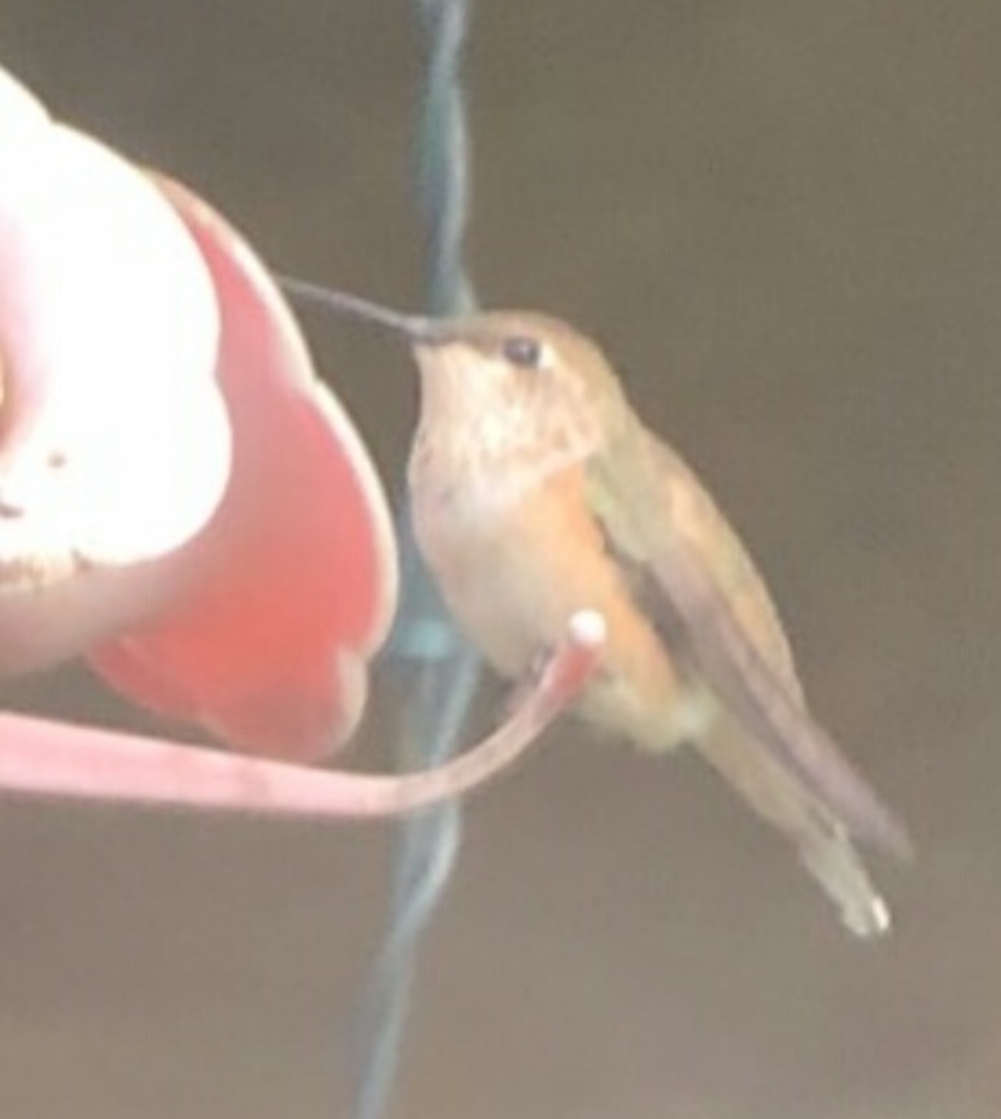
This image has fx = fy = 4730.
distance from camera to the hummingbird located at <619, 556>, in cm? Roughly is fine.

44

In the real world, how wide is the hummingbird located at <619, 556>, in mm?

26

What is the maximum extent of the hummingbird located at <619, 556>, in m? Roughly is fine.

0.08

